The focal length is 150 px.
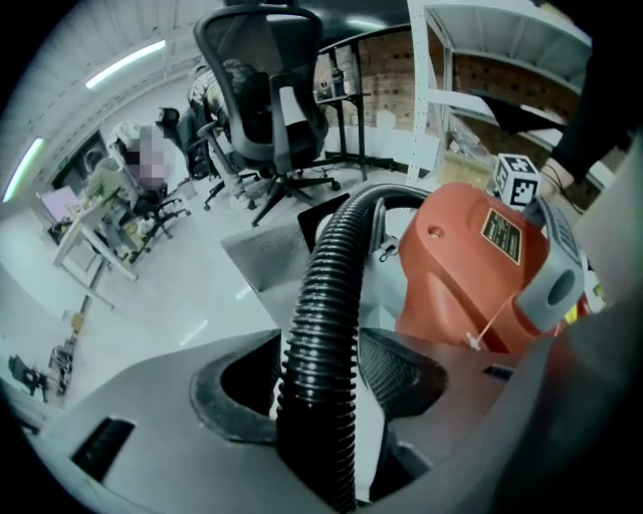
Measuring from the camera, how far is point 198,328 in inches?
20.82

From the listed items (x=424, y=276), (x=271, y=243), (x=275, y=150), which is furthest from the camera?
(x=275, y=150)

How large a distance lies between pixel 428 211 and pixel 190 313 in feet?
3.070

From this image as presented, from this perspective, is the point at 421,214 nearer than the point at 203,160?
Yes

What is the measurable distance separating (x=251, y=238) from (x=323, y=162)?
4.693 ft

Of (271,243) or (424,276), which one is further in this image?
(271,243)

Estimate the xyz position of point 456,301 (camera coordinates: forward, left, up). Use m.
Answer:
(0.072, -0.081, -0.028)

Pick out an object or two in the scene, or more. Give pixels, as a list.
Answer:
- office chair (266, 91)

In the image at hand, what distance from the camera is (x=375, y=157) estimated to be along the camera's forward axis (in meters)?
1.300

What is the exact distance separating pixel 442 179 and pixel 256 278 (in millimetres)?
900

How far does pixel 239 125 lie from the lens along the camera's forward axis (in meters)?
0.438

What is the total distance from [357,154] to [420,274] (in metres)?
1.731

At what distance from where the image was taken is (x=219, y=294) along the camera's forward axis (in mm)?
633

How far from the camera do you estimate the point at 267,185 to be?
137.7 centimetres

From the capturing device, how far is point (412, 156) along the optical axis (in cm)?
57.1

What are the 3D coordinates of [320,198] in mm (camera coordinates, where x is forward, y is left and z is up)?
(1035, 15, 410)

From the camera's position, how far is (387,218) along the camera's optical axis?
789 mm

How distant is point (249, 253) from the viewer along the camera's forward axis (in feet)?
0.592
